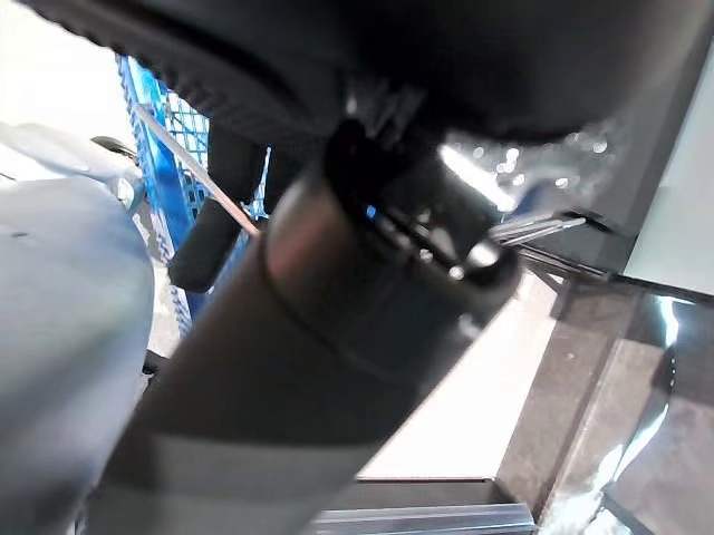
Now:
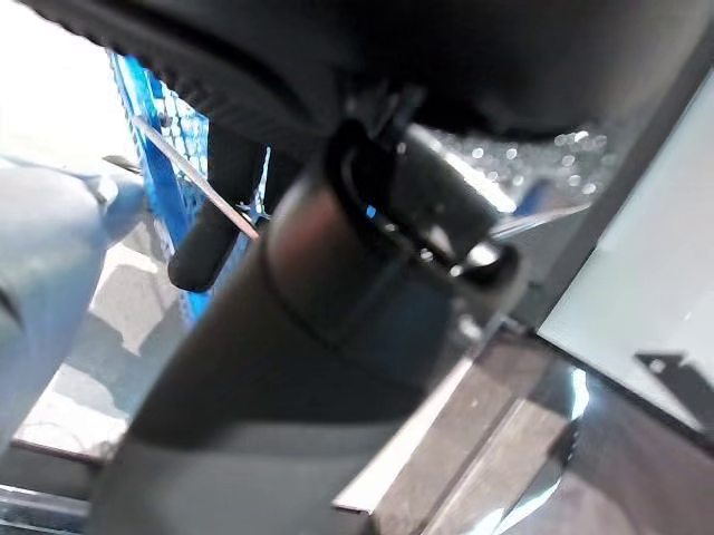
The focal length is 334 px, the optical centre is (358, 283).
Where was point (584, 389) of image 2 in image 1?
[672, 318]
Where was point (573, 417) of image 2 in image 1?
[668, 345]
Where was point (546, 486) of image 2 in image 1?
[656, 414]
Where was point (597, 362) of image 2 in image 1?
[691, 286]
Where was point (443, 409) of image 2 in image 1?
[540, 369]
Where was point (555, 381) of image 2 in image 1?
[645, 317]
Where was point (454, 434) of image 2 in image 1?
[560, 388]
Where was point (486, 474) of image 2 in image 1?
[602, 415]
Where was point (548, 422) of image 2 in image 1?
[647, 355]
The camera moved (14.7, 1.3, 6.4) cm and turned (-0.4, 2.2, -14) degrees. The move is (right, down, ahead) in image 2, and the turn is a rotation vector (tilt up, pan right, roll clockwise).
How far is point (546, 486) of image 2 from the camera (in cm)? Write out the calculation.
Match in image 1: (656, 414)
Lens distortion: small
With the camera's turn undone = (656, 414) rotated by (0.4, -2.2, 14) degrees = (595, 472)
Parallax in x = 595 - 546 = 49 px
Pixels from centre = 595 - 358 = 237 px
Depth = (focal length * move right - pixels from centre * move ahead) / parallax = (334 * 14.7 - 237 * 6.4) / 49 = (4909.8 - 1516.8) / 49 = 3393 / 49 = 69.2 cm
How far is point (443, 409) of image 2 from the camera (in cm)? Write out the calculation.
Match in image 1: (540, 369)
Lens distortion: small
With the camera's turn undone = (540, 369) rotated by (0.4, -2.2, 14) degrees = (498, 404)
Parallax in x = 498 - 443 = 55 px
Pixels from centre = 498 - 358 = 140 px
Depth = (focal length * move right - pixels from centre * move ahead) / parallax = (334 * 14.7 - 140 * 6.4) / 55 = (4909.8 - 896) / 55 = 4013.8 / 55 = 73.0 cm
